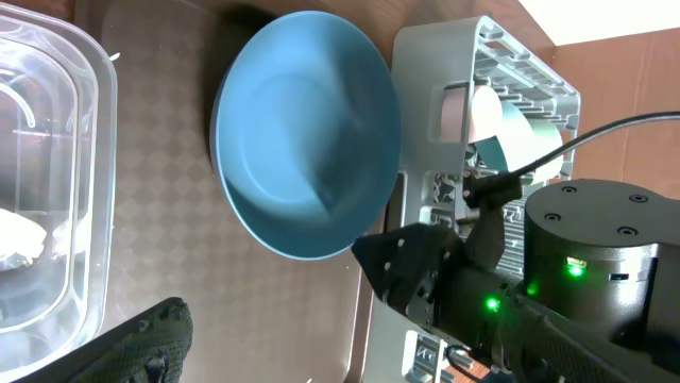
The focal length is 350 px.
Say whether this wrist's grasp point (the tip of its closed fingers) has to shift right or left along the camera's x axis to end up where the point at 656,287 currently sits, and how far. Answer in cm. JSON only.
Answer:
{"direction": "right", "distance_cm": 12.8}

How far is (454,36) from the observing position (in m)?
0.365

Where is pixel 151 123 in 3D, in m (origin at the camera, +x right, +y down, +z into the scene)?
(-0.133, -0.048, 0.240)

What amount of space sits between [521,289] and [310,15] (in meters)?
0.241

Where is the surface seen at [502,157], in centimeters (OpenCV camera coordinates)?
(20.3, -4.4, 43.7)

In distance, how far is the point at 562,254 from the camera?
5.74 inches

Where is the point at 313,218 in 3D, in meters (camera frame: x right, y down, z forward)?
(-0.027, 0.026, 0.337)

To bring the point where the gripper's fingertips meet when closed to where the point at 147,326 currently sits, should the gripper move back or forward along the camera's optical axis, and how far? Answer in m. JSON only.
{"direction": "back", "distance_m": 0.018}

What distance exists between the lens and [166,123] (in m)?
0.246

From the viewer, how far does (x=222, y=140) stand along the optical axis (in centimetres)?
26.3

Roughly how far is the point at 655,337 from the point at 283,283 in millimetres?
274

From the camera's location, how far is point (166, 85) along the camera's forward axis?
0.243 metres

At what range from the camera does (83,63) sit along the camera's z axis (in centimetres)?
20.1

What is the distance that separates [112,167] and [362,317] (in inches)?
12.56

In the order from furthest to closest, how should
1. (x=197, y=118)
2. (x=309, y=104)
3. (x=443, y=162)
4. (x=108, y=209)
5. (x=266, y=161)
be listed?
(x=443, y=162) > (x=309, y=104) > (x=266, y=161) > (x=197, y=118) > (x=108, y=209)

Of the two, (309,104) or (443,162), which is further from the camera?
(443,162)

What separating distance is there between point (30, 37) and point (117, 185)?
93mm

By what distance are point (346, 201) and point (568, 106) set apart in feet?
1.901

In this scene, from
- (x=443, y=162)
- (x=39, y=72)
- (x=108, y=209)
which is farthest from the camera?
(x=443, y=162)

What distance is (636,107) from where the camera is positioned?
2.387 feet

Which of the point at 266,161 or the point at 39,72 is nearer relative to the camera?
the point at 39,72

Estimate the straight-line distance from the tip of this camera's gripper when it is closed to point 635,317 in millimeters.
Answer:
137

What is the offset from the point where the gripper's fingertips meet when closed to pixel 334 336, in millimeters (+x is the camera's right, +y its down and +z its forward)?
(-8, 134, 306)

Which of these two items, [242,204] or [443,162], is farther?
[443,162]

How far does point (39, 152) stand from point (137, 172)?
2.09 inches

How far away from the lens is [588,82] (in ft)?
2.610

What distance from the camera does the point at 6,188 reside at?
188 millimetres
